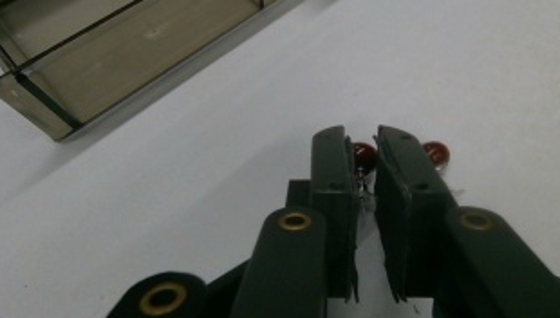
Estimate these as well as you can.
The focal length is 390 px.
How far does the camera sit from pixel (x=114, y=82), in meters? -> Close to 0.121 m.
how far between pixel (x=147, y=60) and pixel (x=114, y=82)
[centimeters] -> I get 1.1 cm.
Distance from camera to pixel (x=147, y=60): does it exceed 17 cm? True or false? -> False
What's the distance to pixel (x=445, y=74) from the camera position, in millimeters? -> Looks like 128 mm.
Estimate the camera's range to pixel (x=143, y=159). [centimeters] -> Roughly 12.2 cm from the viewpoint.
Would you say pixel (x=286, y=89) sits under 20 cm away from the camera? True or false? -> True
